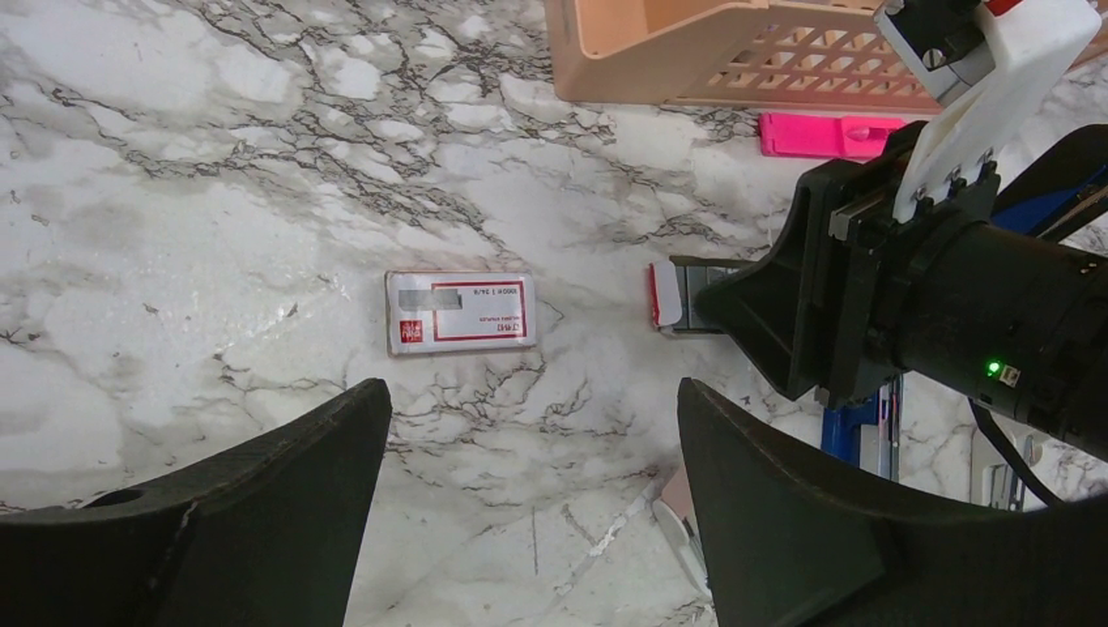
What width must the gripper clear to close on the white box? About 1.4 inches.
So how long's the white box? About 2.6 inches.
How distant is the red label at (x=409, y=325) from the white box at (x=455, y=310)? About 0.9 inches.
